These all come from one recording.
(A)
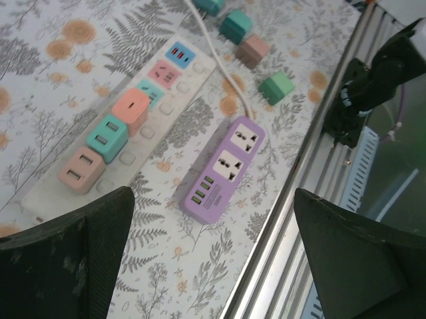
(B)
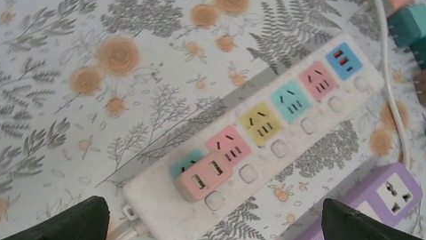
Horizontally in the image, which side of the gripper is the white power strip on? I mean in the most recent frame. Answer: right
